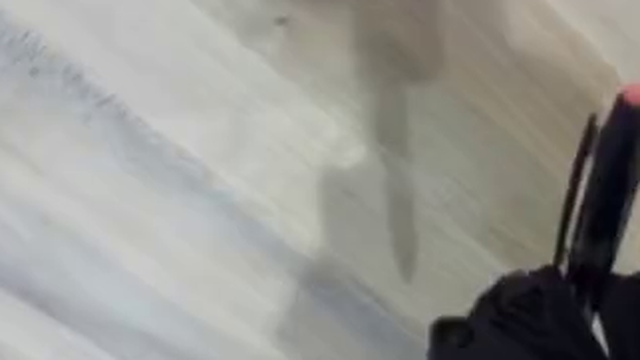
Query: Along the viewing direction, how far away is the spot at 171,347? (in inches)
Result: 12.5 inches.
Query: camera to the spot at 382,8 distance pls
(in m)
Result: 0.287 meters.
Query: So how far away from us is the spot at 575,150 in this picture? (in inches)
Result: 11.9 inches.
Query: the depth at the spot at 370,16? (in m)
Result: 0.288 meters.
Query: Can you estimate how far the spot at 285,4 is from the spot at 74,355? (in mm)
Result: 170 millimeters.
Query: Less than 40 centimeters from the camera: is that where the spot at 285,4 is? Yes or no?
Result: Yes.
